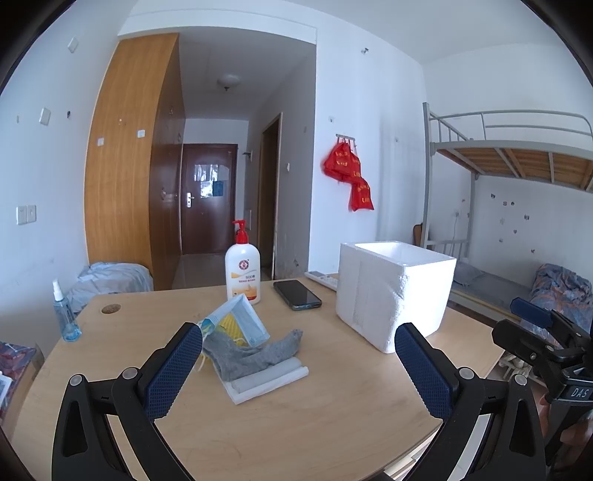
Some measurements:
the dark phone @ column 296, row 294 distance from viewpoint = 0.571 m.
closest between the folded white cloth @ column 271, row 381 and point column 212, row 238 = The folded white cloth @ column 271, row 381.
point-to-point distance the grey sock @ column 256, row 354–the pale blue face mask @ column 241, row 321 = 0.073 m.
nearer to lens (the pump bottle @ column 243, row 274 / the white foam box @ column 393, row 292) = The white foam box.
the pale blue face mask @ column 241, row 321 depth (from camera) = 0.367 m.
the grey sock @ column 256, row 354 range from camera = 0.313 m.
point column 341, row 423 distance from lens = 0.218 m.
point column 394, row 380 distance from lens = 0.286 m.
